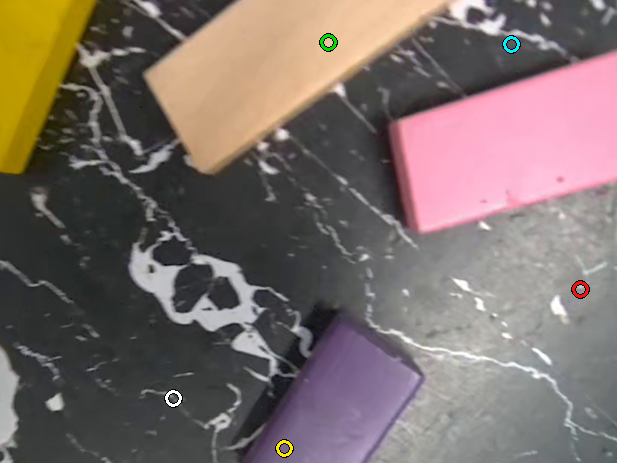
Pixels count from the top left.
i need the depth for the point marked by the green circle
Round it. About 5 inches.
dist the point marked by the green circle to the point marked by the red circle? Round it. About 4 inches.
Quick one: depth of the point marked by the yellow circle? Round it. About 6 inches.
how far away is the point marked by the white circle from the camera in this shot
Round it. About 6 inches.
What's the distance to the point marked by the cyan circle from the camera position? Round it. About 6 inches.
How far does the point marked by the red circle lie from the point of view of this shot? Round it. About 6 inches.
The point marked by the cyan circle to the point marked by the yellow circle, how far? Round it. About 5 inches.
